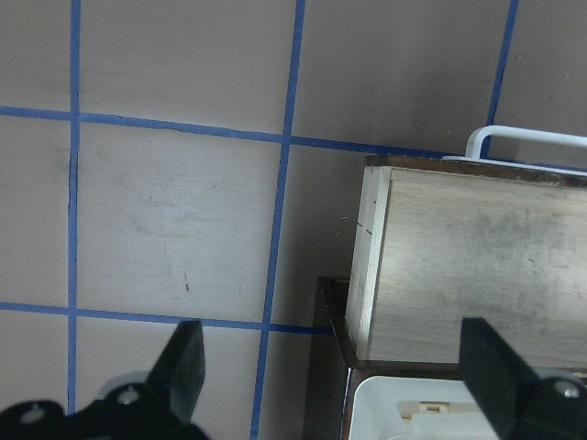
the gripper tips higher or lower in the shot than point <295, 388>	higher
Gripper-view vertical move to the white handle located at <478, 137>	up
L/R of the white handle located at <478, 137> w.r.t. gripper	right
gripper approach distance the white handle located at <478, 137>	21.9 cm
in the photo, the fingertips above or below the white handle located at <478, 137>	below
